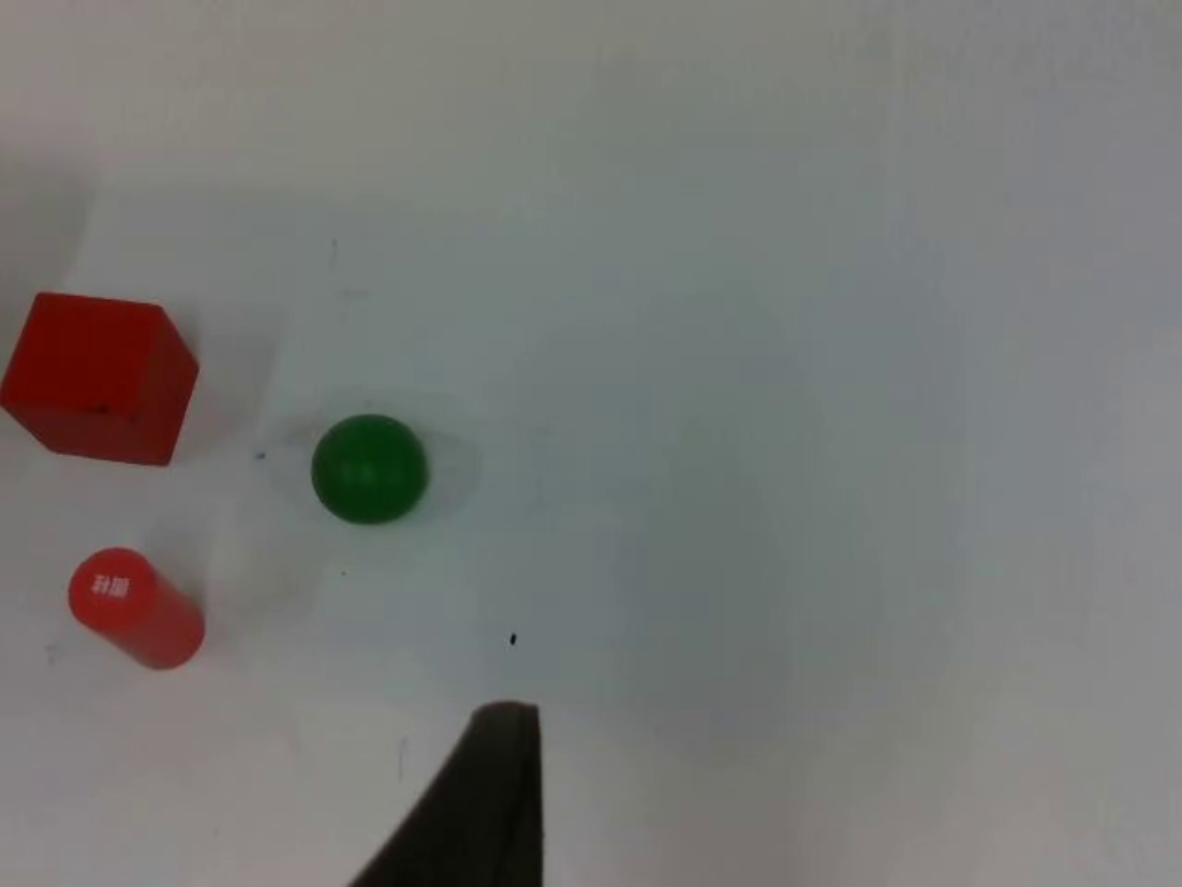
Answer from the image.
### If I tell you to grab whichever is farther right in the image, which do you take, the cylinder located at (120, 599) or the green ball?
The green ball.

### Starting your eye at the red cube located at (100, 377) in the image and moving it to the green ball, does your gaze move right or left?
Right.

